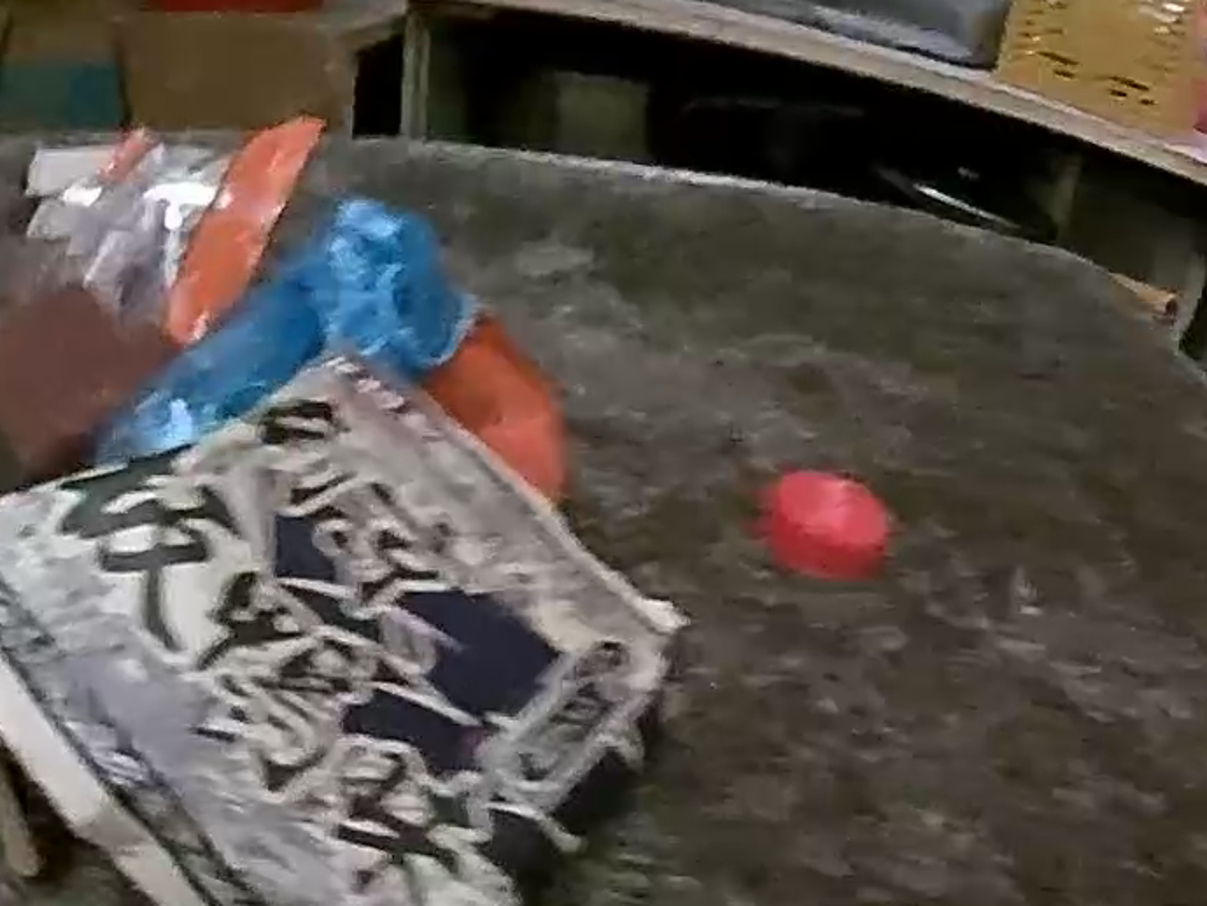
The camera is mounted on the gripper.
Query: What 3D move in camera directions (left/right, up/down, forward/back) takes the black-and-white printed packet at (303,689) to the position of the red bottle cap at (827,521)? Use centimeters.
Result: 9.7 centimetres to the right; 3.1 centimetres up; 9.9 centimetres forward
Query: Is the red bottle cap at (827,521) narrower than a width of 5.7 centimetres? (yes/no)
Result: Yes
